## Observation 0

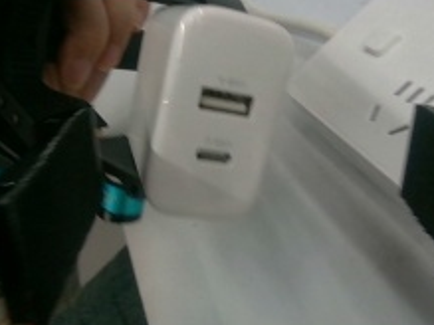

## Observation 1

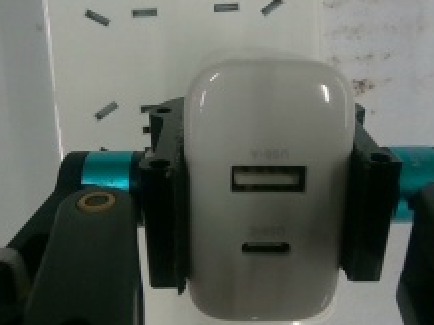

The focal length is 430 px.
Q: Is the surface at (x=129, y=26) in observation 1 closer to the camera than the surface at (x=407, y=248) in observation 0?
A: Yes
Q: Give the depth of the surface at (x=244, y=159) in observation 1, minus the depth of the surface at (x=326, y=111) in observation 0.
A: -3.8 in
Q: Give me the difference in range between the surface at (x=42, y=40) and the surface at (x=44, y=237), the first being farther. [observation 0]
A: 3.7 in
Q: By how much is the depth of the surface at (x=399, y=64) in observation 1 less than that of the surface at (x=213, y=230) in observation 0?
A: 2.5 in
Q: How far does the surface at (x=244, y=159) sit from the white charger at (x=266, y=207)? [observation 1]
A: 0.5 in
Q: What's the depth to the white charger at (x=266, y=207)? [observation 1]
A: 3.6 in
